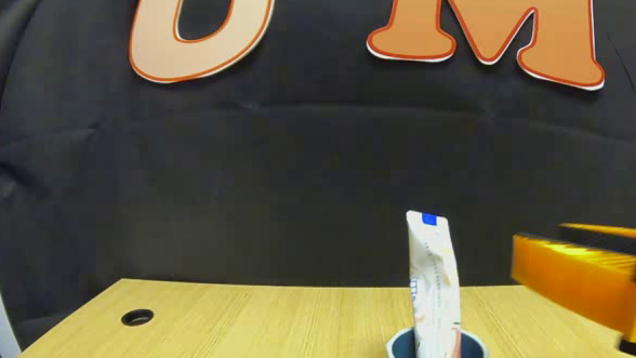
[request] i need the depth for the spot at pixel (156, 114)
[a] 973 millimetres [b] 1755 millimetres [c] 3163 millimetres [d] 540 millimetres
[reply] d
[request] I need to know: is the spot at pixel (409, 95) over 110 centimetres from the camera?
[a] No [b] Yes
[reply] a
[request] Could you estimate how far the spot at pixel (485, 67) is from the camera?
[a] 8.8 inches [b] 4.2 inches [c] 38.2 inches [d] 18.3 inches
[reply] d
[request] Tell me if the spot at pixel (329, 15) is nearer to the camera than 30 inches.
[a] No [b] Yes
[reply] b
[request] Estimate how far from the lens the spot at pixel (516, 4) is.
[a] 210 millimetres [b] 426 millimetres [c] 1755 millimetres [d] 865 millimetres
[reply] b
